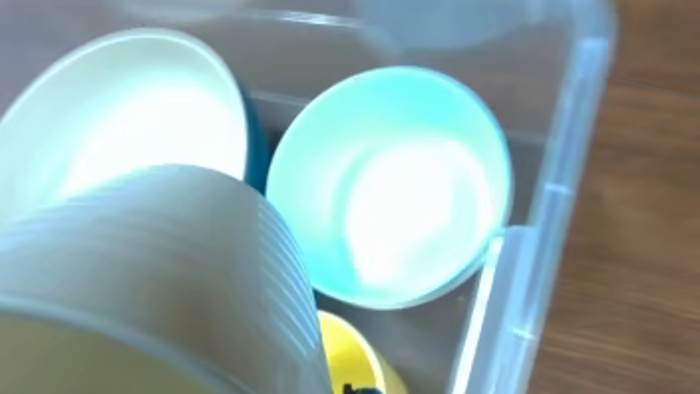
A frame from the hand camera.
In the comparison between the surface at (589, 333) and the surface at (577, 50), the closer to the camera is the surface at (577, 50).
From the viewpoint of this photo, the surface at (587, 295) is 330 millimeters away.
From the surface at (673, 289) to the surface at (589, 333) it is 46 millimeters.
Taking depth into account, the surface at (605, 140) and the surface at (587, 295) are 86 millimeters apart.
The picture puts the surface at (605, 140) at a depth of 352 millimeters.
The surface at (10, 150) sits 406 millimeters from the camera.
